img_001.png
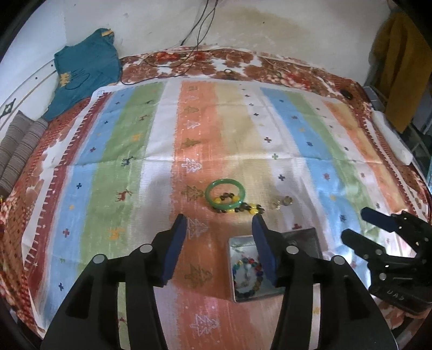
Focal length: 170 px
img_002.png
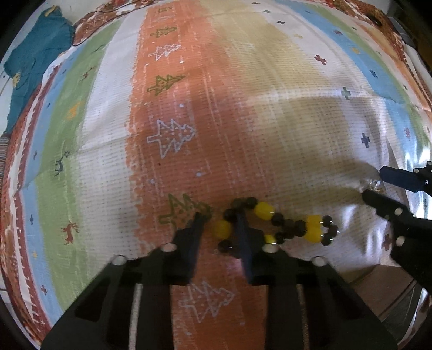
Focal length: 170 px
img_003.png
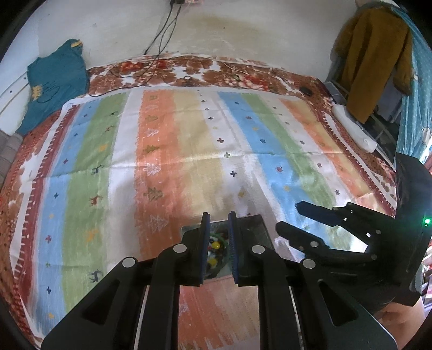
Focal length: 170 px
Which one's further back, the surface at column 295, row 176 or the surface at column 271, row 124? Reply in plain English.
The more distant is the surface at column 271, row 124.
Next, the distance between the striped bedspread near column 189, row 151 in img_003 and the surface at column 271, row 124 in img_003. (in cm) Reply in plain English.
Just about 34.3 cm.
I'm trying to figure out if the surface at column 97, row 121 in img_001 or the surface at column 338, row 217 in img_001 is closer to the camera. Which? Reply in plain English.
The surface at column 338, row 217 in img_001, it seems.
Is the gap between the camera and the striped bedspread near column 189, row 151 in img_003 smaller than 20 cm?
No.
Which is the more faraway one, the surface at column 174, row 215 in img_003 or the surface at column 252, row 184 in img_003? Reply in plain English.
The surface at column 252, row 184 in img_003, it's more distant.
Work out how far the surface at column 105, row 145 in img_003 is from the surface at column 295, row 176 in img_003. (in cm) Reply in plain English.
I get 54.3 cm.
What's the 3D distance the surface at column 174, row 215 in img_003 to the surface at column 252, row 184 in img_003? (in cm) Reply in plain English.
roughly 19.7 cm
